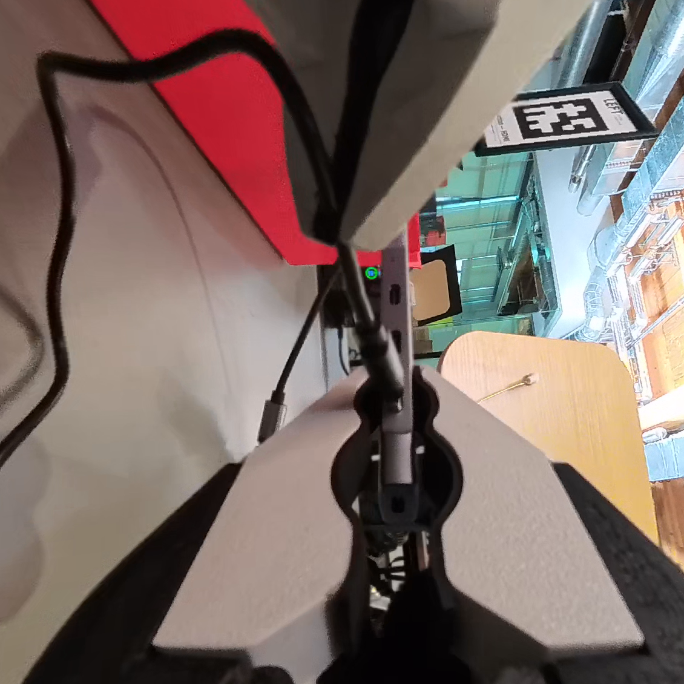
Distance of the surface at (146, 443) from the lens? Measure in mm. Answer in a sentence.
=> It's roughly 173 mm from the lens.
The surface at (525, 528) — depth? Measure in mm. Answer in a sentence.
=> It's roughly 73 mm from the lens.
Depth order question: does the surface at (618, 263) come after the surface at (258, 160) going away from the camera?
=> yes
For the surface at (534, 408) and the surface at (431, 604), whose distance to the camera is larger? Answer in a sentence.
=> The surface at (534, 408) is deeper.
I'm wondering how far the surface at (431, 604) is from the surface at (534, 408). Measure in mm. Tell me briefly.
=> Around 377 mm, point to point.
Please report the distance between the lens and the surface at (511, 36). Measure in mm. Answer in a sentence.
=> It's 66 mm away.
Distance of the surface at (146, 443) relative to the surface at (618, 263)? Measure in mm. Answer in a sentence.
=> They're about 5513 mm apart.
